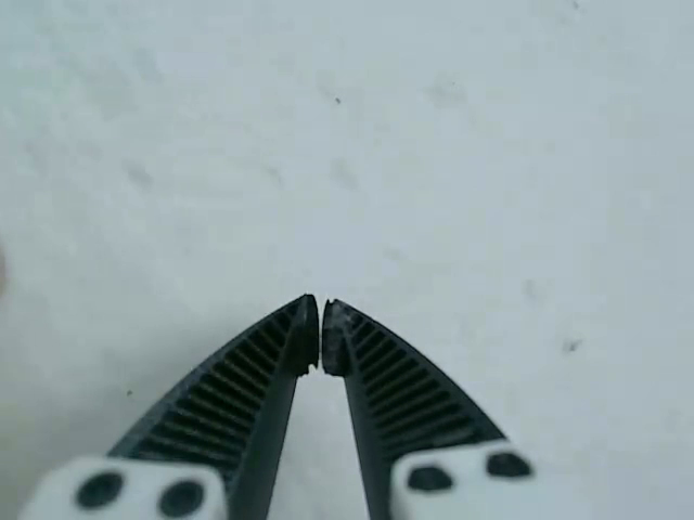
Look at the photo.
**Would you say the point at x=225, y=451 or the point at x=370, y=247 is farther from the camera? Format: JSON**
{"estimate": "point at x=370, y=247"}

**Please report the distance between the lens and the point at x=176, y=228. I need it in centimetres. Format: JSON**
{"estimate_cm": 15.9}

**What's the camera depth reading for the point at x=201, y=295, in centimetres? Format: JSON**
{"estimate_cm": 15.5}

**Estimate how far the point at x=176, y=228 lies from the point at x=370, y=247 in the physical scene. I need it in centimetres. Format: JSON**
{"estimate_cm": 6.4}

**From where this photo was taken, how far away is the point at x=665, y=263, in centimetres? Format: JSON**
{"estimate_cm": 18.5}

**please estimate depth for the point at x=554, y=212
I need it in centimetres. Format: JSON**
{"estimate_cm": 18.2}

**Give me the depth of the point at x=159, y=217. I need it in centimetres. Format: JSON**
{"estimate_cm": 15.9}

